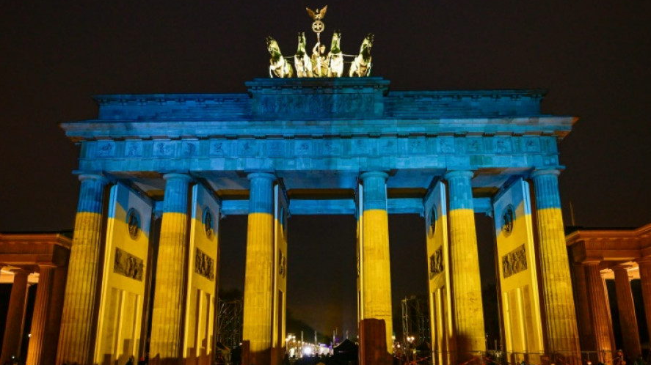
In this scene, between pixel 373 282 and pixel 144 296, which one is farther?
pixel 144 296

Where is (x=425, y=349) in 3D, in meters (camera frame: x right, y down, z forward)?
(7.73, 12.93, 42.26)

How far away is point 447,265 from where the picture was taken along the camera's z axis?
101ft

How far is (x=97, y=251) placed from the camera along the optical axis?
96.7 feet

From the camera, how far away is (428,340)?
60060 millimetres

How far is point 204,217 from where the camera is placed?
3455 cm

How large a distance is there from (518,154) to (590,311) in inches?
519

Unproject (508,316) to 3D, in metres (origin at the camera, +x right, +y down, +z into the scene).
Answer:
(11.28, 8.23, 33.54)

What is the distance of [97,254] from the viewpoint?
1159 inches

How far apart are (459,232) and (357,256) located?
814cm

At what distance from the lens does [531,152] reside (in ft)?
99.8

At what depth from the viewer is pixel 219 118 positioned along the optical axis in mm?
30980

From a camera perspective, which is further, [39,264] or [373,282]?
[39,264]

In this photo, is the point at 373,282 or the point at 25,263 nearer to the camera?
the point at 373,282

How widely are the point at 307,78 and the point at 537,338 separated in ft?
62.6

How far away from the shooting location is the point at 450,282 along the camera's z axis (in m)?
30.0

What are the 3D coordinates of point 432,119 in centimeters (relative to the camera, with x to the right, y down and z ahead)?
(593, -347, 3016)

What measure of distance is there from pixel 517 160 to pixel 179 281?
19.7 meters

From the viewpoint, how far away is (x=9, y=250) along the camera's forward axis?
3594 centimetres

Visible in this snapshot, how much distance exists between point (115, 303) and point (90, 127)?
1004cm

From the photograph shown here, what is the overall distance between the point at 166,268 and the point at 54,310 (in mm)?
9021
